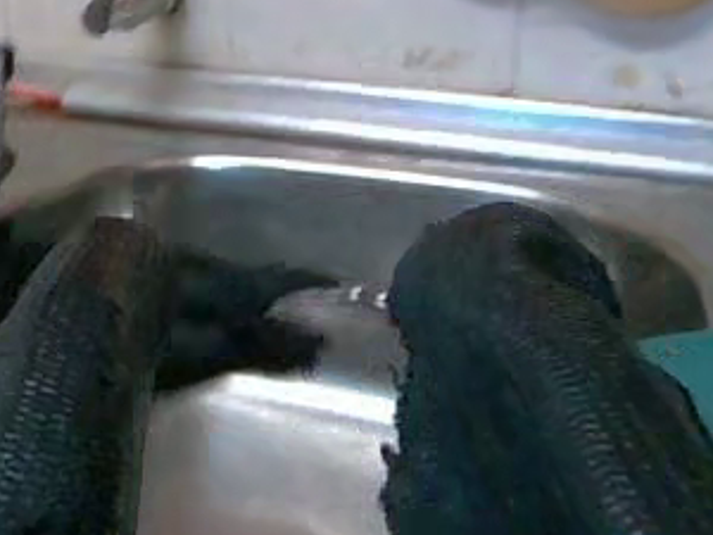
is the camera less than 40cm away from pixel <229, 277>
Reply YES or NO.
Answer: YES
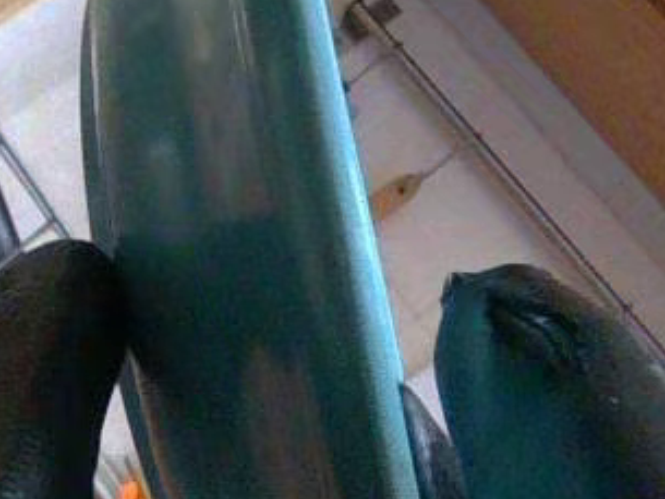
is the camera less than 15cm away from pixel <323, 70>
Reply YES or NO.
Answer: YES
